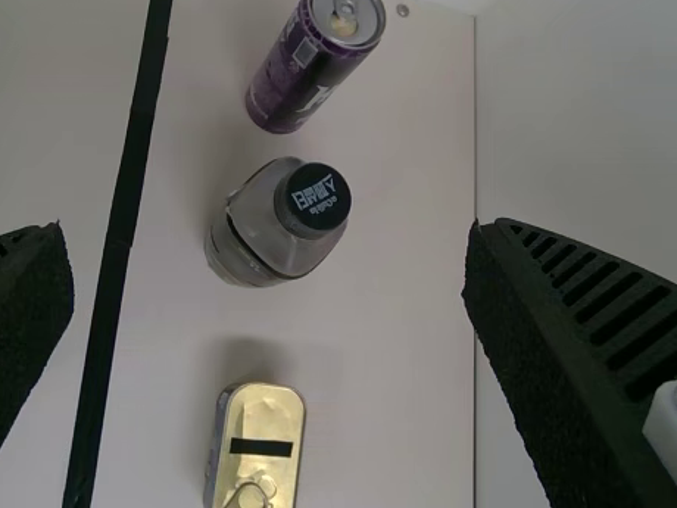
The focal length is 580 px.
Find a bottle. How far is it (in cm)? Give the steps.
Location: (274, 230)
Edge pixels: (241, 187), (318, 264)
Span in the image = sqrt((318 - 241)^2 + (264 - 187)^2) = 109 px
Physical span: about 6.5 cm
Depth = focal length * physical span / span in the image = 580 * 6.5 / 109 = 34.6 cm
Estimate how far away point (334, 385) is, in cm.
45.9
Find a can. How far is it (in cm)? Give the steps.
Location: (333, 28)
Edge pixels: (281, 33), (346, 76)
Span in the image = sqrt((346 - 281)^2 + (76 - 33)^2) = 78 px
Physical span: about 5.2 cm
Depth = focal length * physical span / span in the image = 580 * 5.2 / 78 = 38.7 cm
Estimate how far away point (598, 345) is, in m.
0.07
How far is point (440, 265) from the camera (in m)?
0.52
